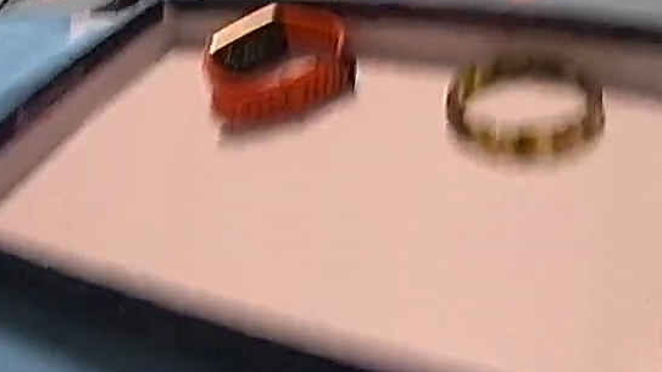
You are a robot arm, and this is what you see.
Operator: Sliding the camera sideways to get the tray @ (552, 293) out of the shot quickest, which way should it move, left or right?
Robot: Left
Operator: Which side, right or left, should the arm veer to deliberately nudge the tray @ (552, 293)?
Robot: Right
